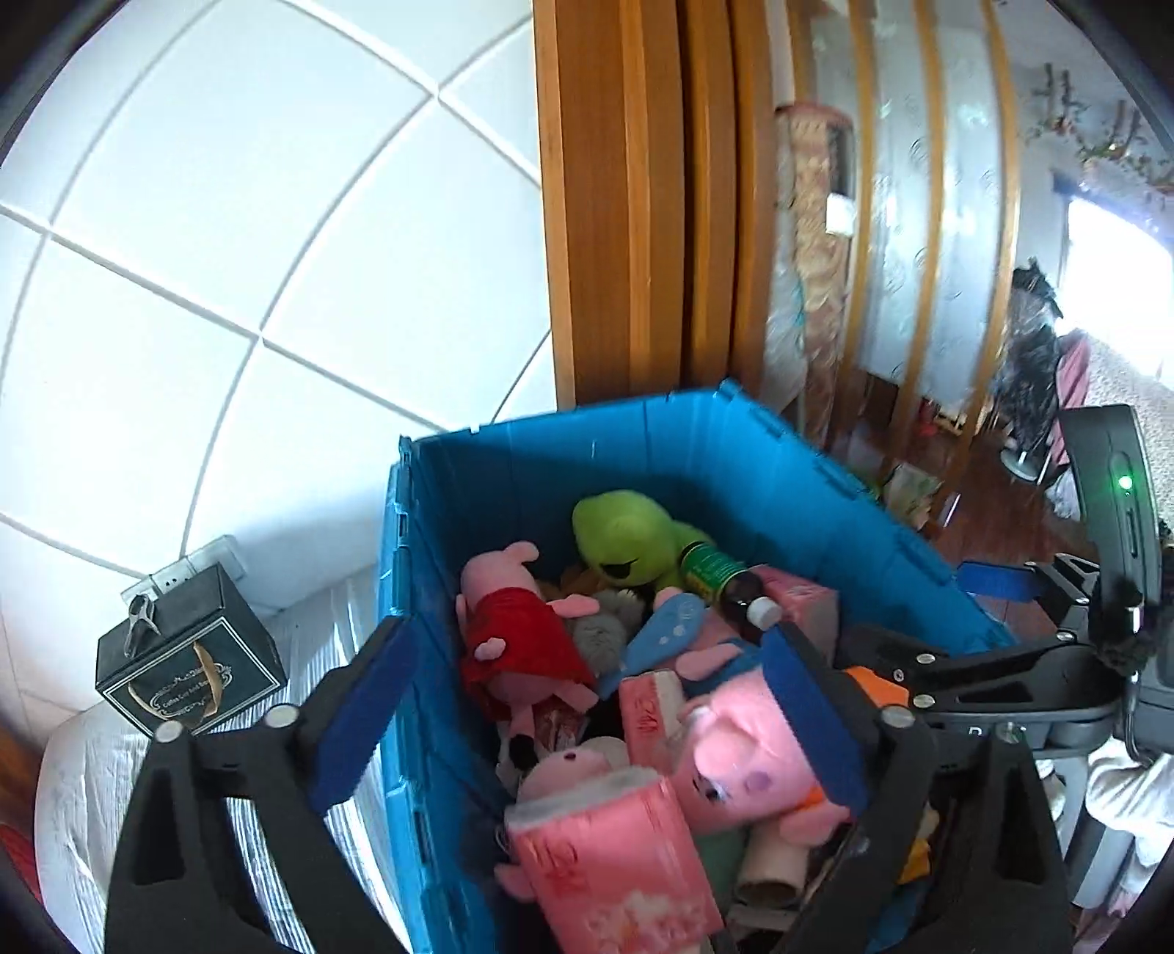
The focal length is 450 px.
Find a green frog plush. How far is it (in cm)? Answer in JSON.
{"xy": [625, 534], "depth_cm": 45.8}
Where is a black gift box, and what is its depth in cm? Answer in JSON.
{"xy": [218, 643], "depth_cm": 41.0}
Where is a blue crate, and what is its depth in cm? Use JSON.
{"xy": [727, 468], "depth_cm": 53.5}
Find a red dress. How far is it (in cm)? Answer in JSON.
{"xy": [515, 617], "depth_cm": 36.4}
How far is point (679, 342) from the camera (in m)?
0.717
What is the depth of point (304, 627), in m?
0.600
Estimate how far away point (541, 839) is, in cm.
16.8
